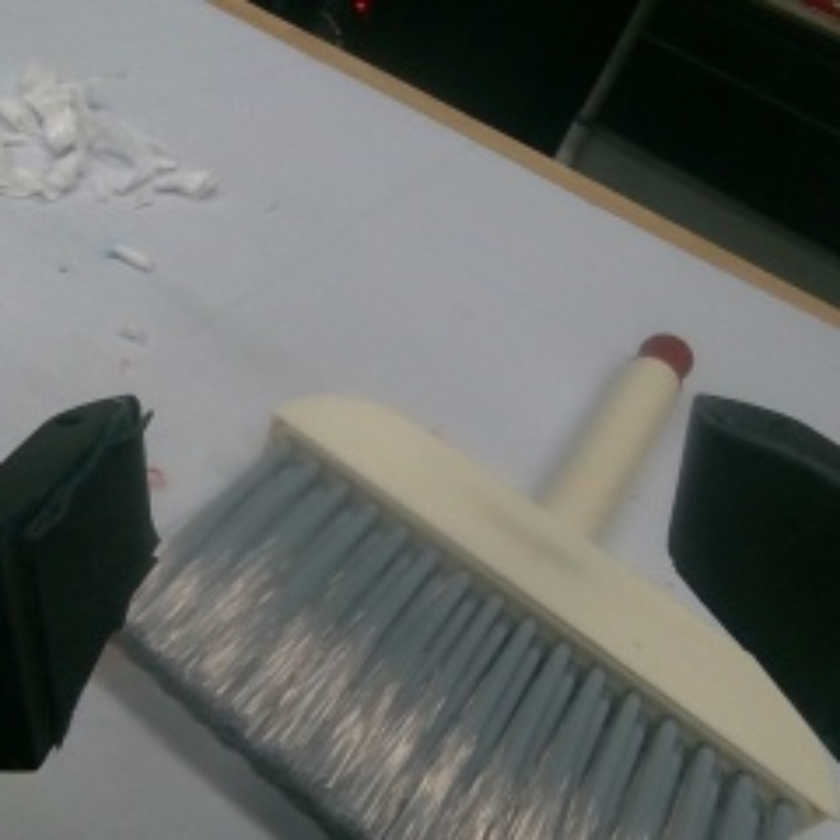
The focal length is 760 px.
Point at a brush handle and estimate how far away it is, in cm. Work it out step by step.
Pixel: (607, 449)
Endpoints: (591, 413), (648, 447)
Size in the image = sqrt((648 - 591)^2 + (447 - 413)^2) = 66 px
Actual size: about 2.3 cm
Distance = focal length * actual size / size in the image = 760 * 2.3 / 66 = 26.5 cm
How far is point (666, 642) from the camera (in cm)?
18.8
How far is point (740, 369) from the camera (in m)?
0.36
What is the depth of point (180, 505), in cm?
20.1
